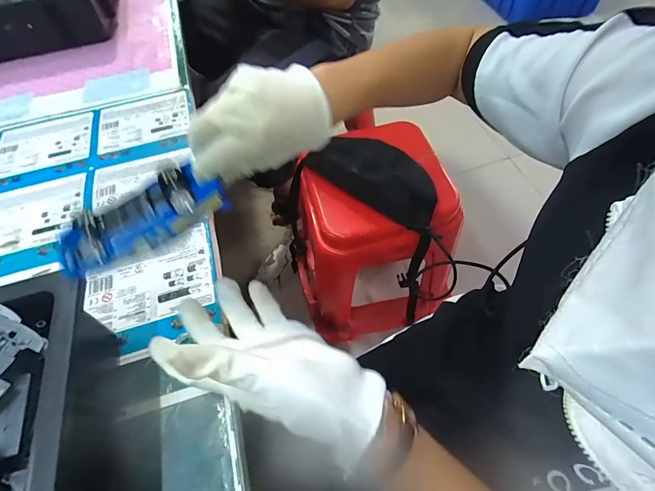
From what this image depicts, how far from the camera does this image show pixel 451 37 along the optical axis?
36.1 centimetres

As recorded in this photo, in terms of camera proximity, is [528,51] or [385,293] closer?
[528,51]

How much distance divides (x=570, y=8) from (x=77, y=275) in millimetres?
2337

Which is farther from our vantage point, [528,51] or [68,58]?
[68,58]

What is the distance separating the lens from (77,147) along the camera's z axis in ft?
1.610

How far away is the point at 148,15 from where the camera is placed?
2.334ft

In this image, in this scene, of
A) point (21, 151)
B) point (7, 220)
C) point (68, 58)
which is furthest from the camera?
point (68, 58)

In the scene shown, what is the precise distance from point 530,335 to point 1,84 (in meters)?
0.947

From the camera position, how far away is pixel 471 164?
137.6 cm

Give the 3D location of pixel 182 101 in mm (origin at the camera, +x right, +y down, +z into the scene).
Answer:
(-229, -228, 533)

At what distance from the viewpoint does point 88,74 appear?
0.597m

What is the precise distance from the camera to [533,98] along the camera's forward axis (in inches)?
11.44

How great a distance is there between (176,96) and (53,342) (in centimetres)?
43.4

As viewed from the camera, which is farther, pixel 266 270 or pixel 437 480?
pixel 266 270

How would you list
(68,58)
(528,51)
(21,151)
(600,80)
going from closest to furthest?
(600,80) < (528,51) < (21,151) < (68,58)

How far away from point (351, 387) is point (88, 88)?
642 mm

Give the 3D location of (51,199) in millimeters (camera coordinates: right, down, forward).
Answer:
(-358, -60, 435)

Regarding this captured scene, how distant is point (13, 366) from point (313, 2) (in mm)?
879

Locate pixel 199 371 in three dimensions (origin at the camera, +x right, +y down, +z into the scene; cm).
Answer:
(-7.1, 7.0, 18.7)

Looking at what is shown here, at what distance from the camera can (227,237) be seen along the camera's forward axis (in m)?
1.128

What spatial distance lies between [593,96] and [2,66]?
2.978 ft

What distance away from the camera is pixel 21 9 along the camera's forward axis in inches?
22.35

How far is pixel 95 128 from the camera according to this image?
50.8 centimetres
